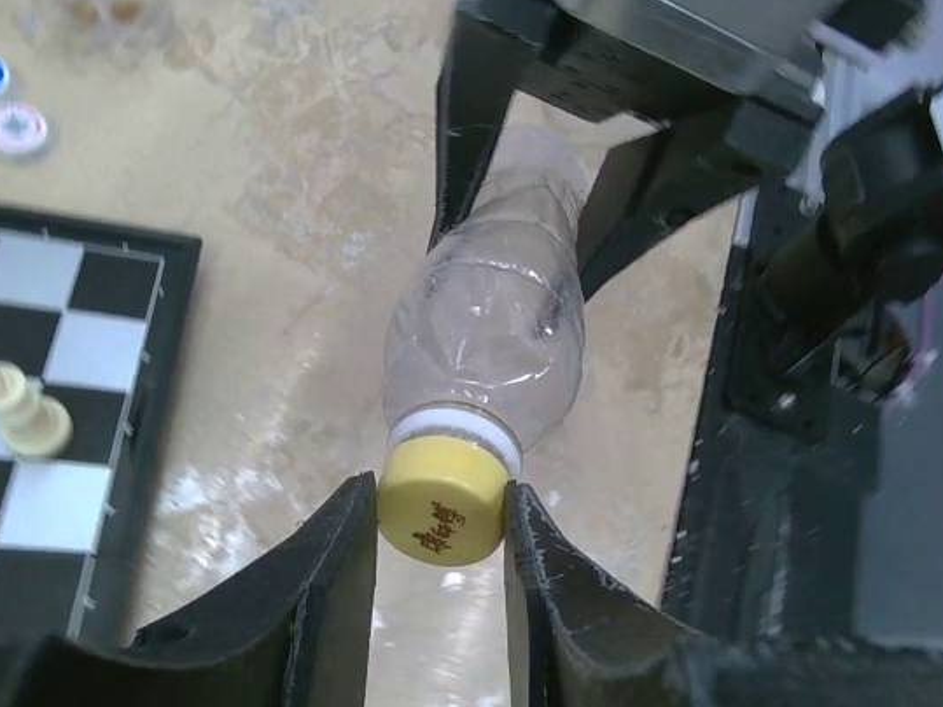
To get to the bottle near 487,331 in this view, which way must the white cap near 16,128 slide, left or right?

right

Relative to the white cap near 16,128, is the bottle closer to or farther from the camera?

closer

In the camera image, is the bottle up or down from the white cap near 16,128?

down

